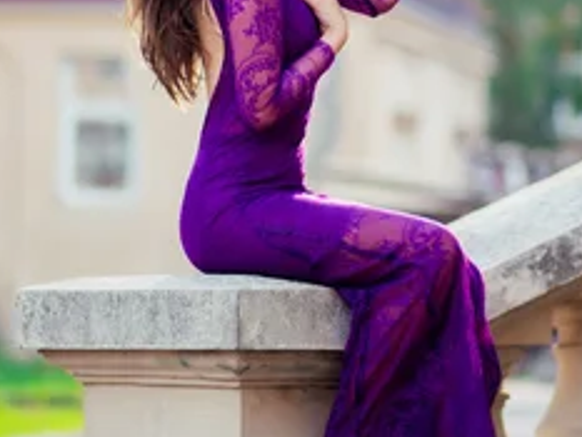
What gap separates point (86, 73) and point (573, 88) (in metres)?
16.2

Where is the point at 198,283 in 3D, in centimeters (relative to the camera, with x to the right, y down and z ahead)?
(-17, 12, 485)

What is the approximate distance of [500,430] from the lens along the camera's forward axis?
5329 mm

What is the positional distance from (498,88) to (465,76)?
868 cm

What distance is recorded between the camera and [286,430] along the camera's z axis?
4894mm

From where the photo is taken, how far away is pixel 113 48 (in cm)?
3398

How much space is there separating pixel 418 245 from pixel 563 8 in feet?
144

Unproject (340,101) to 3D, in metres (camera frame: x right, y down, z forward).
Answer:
(0.63, -1.49, 33.31)

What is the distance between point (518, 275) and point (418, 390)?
1.34ft

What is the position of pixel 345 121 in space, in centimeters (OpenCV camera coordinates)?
(70, -124, 3335)

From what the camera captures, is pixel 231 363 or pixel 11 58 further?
pixel 11 58

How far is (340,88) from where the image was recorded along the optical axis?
109 ft

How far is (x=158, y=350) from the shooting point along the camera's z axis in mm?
4827

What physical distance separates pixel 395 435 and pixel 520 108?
43198 mm

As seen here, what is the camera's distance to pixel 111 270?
34663 millimetres

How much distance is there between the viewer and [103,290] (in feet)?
15.9

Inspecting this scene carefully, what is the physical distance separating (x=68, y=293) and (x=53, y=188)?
29.5 metres

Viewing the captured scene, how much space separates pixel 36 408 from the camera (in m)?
22.3

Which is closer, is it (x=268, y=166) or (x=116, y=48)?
(x=268, y=166)

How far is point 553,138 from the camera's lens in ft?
159
